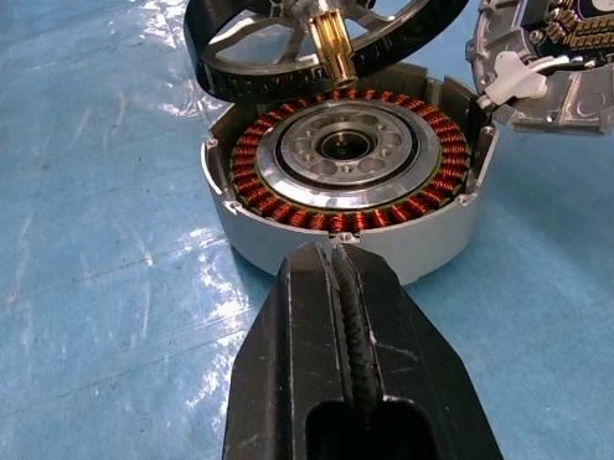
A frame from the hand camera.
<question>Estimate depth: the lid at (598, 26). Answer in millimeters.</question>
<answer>Approx. 139 millimetres</answer>
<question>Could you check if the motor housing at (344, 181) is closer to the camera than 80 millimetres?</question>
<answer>No</answer>
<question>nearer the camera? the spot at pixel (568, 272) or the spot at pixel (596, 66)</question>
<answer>The spot at pixel (596, 66)</answer>
